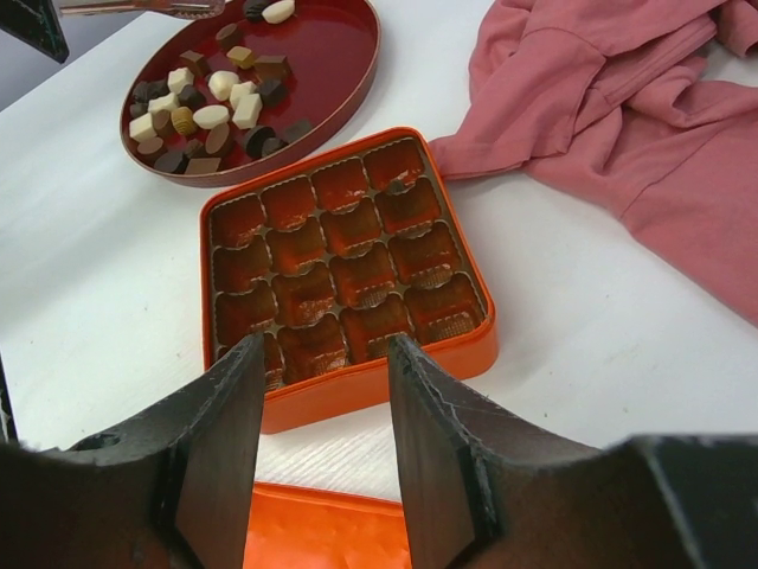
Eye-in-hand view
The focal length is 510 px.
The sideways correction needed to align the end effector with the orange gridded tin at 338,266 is 0.7 centimeters to the right.
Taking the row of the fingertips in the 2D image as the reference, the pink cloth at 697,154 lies above it.
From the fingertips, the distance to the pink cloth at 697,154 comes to 34.6 centimeters.
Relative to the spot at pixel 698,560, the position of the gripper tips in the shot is higher.
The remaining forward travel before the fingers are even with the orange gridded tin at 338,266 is 15.9 centimeters.
